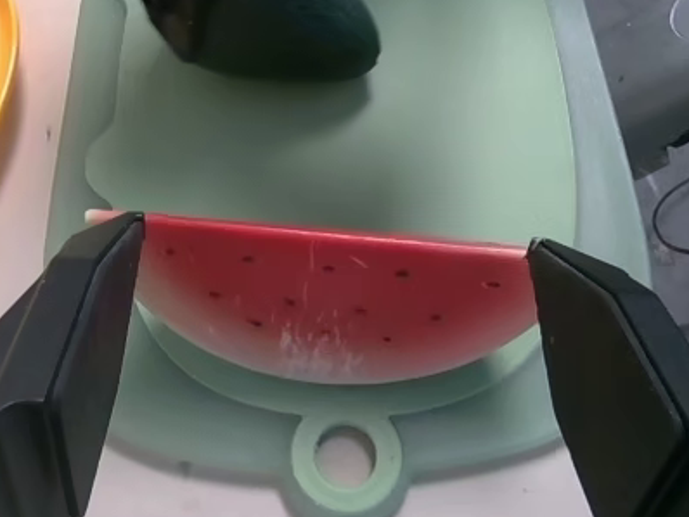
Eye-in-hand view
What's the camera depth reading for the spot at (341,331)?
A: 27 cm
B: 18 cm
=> B: 18 cm
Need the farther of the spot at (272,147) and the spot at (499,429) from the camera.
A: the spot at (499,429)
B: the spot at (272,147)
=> B: the spot at (272,147)
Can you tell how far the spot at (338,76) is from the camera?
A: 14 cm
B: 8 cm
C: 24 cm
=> C: 24 cm
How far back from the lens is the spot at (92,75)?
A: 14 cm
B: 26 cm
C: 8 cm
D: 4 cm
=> B: 26 cm
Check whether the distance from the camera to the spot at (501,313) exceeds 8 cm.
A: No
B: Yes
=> B: Yes
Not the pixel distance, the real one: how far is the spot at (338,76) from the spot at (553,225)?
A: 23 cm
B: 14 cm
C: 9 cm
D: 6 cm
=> C: 9 cm
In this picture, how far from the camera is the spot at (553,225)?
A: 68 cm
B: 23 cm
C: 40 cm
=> B: 23 cm
